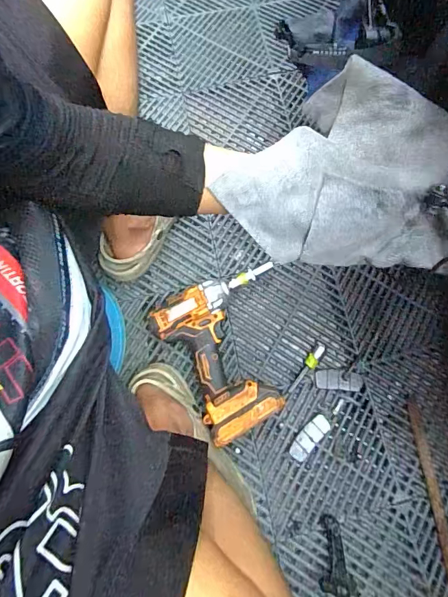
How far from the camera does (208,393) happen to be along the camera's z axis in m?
0.64

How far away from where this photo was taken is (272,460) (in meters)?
0.68

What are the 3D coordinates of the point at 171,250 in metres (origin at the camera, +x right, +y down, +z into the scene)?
(-0.088, -0.093, 0.729)

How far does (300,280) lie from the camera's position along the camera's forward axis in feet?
2.30

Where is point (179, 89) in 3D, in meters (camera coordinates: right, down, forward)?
(-0.092, -0.428, 0.758)

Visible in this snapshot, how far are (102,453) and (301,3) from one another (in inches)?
34.22

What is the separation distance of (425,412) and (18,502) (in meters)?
0.56

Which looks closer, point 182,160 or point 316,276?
point 182,160

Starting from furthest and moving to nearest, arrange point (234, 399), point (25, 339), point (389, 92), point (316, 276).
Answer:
point (316, 276)
point (234, 399)
point (389, 92)
point (25, 339)

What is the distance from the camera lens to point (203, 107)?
0.75 meters

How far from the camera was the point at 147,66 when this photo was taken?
0.77m

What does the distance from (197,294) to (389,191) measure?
0.37 metres

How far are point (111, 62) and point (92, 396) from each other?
38.2cm

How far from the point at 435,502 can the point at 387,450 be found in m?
0.09

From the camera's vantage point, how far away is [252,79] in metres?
0.74

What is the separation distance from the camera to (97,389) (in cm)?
41.0

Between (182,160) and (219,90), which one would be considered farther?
(219,90)

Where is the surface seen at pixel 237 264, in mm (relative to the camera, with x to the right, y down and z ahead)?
(28, -67, 717)

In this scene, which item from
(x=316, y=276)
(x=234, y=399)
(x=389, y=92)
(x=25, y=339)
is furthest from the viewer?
(x=316, y=276)

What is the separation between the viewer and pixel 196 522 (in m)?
0.38

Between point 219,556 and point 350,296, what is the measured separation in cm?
44.1

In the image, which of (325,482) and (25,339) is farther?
(325,482)

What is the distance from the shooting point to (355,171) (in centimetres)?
35.4
